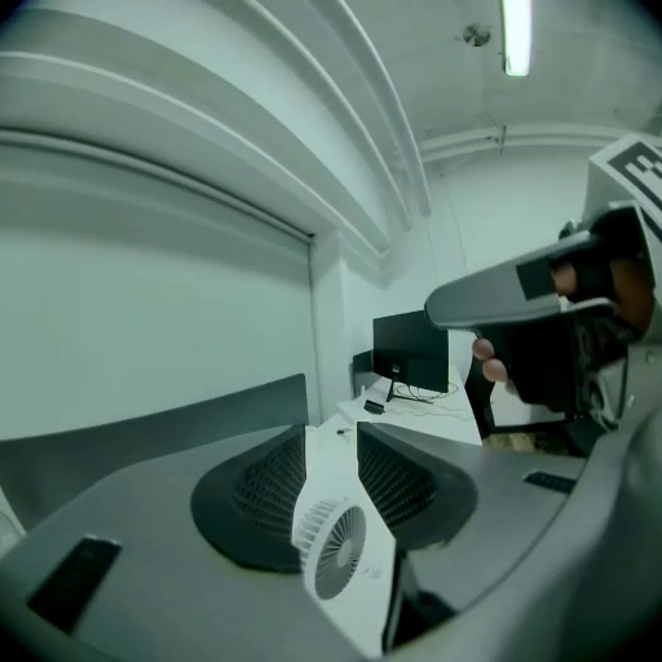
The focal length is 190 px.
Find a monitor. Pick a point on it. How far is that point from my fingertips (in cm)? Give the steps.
Where the fingertips would meet: pixel (344, 418), depth ≈ 11.0 cm
Monitor: pixel (410, 352), depth ≈ 89.6 cm
Ahead = object depth - fingertip depth = 89.6 - 11.0 = 78.6 cm
Right of the fingertips ≈ 37.6 cm
Down from the fingertips ≈ 5.9 cm
Straight-line distance = sqrt(ahead^2 + right^2 + down^2) = sqrt(78.6^2 + 37.6^2 + 5.9^2) = 87.3 cm
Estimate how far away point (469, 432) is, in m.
0.55
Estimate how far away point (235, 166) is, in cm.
55.8
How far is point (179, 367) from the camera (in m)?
0.52
